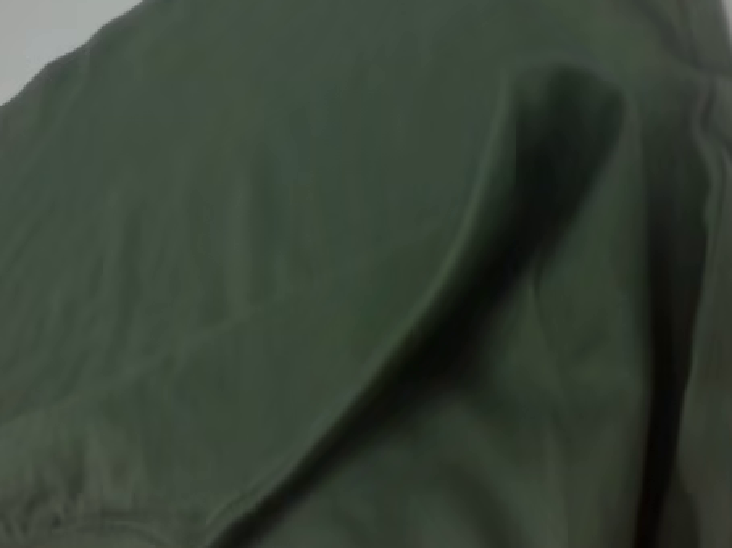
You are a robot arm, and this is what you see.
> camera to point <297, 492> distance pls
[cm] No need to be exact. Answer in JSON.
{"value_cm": 29}
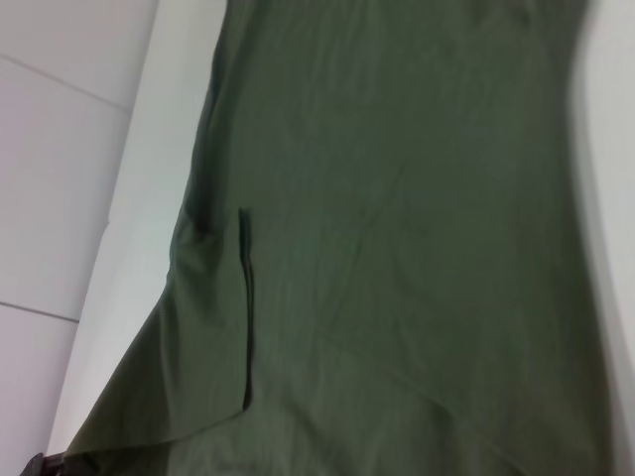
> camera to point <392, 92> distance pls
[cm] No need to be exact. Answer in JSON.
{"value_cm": 40}
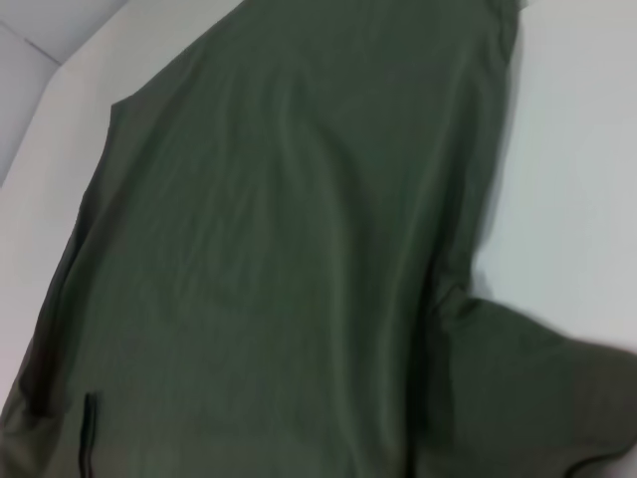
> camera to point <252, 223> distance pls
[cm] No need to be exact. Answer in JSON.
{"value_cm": 43}
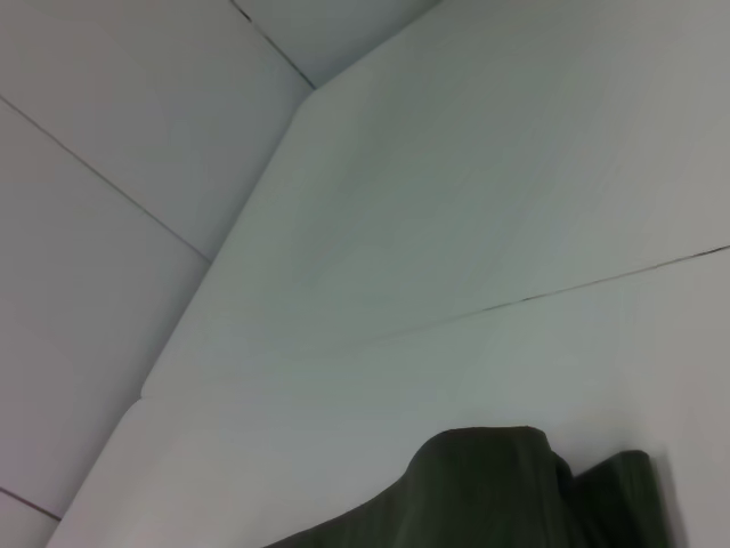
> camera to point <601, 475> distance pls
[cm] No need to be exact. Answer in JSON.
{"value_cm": 32}
